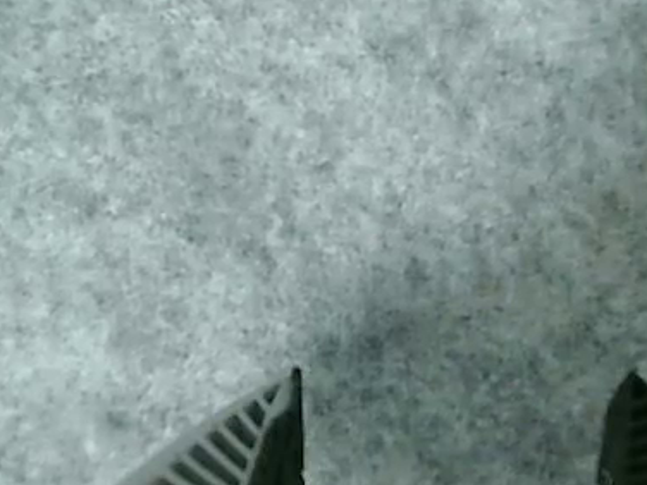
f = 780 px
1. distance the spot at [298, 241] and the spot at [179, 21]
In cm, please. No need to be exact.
approx. 4 cm
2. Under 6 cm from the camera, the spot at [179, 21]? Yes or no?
no
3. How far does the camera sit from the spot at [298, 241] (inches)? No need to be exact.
approx. 6 in
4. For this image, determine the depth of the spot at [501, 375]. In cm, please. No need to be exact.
approx. 14 cm
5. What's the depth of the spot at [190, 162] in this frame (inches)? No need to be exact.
approx. 5 in
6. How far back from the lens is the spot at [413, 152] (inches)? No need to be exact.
approx. 5 in
